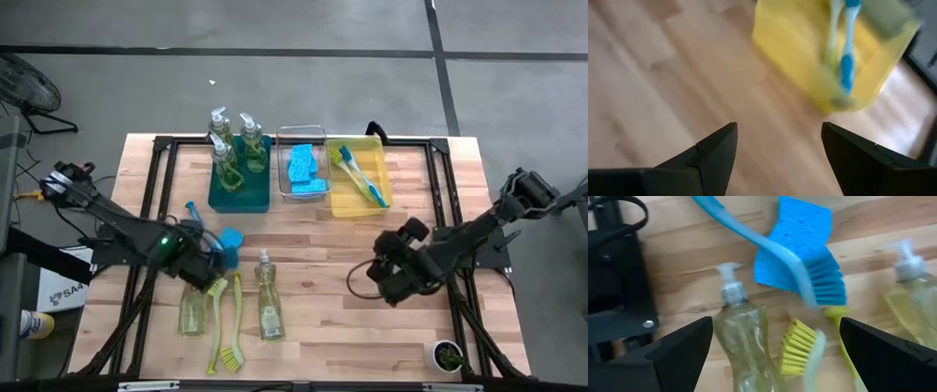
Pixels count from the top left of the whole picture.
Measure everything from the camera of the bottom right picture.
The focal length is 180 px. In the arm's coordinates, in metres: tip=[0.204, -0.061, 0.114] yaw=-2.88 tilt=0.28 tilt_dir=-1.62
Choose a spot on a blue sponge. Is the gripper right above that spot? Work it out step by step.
Blue sponge: pixel (801, 234)
Spot straight below the gripper: (763, 303)
Error right in the image ≈ 0.044 m
Error up in the image ≈ 0.082 m
Image right, in the arm's axes = (cos(yaw), sin(yaw)) = (cos(-2.88), sin(-2.88)) = (-0.966, -0.259)
Image up, in the arm's axes = (-sin(yaw), cos(yaw)) = (0.259, -0.966)
Move = error right · image right + error up · image up = 0.044 · (-0.966, -0.259) + 0.082 · (0.259, -0.966) = (-0.021, -0.091) m
Target = tip + move = (0.204, -0.061) + (-0.021, -0.091) = (0.183, -0.152) m
Length of the move = √((-0.021)² + (-0.091)²) = 0.093 m
Lined up (within 0.02 m)? 0.093 ≥ 0.02, so no
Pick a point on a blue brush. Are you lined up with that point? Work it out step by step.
Blue brush: pixel (822, 284)
Spot straight below the gripper: (763, 303)
Error right in the image ≈ 0.058 m
Error up in the image ≈ 0.025 m
Image right, in the arm's axes = (cos(yaw), sin(yaw)) = (cos(-2.88), sin(-2.88)) = (-0.966, -0.259)
Image up, in the arm's axes = (-sin(yaw), cos(yaw)) = (0.259, -0.966)
Move = error right · image right + error up · image up = 0.058 · (-0.966, -0.259) + 0.025 · (0.259, -0.966) = (-0.050, -0.039) m
Target = tip + move = (0.204, -0.061) + (-0.050, -0.039) = (0.154, -0.100) m
Length of the move = √((-0.050)² + (-0.039)²) = 0.063 m
Lined up (within 0.02 m)? 0.063 ≥ 0.02, so no
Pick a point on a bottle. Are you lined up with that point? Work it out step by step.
Bottle: pixel (743, 338)
Spot straight below the gripper: (763, 303)
Error right in the image ≈ -0.025 m
Error up in the image ≈ -0.031 m
Image right, in the arm's axes = (cos(yaw), sin(yaw)) = (cos(-2.88), sin(-2.88)) = (-0.966, -0.259)
Image up, in the arm's axes = (-sin(yaw), cos(yaw)) = (0.259, -0.966)
Move = error right · image right + error up · image up = -0.025 · (-0.966, -0.259) + (-0.031) · (0.259, -0.966) = (0.016, 0.036) m
Target = tip + move = (0.204, -0.061) + (0.016, 0.036) = (0.220, -0.025) m
Length of the move = √(0.016² + 0.036²) = 0.039 m
Lined up (within 0.02 m)? 0.039 ≥ 0.02, so no
